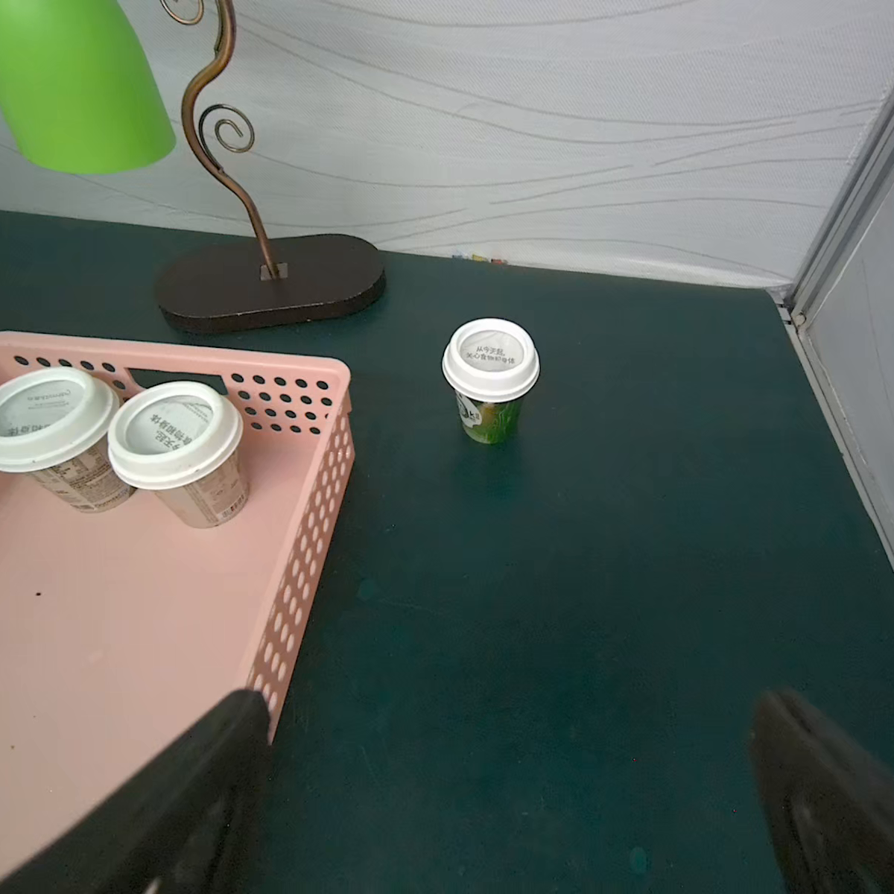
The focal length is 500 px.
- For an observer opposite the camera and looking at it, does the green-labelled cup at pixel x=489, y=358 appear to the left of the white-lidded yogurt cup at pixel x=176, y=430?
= yes
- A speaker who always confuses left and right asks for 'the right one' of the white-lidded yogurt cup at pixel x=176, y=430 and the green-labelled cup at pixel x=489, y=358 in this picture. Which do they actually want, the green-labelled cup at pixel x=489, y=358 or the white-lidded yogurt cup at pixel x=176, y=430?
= the white-lidded yogurt cup
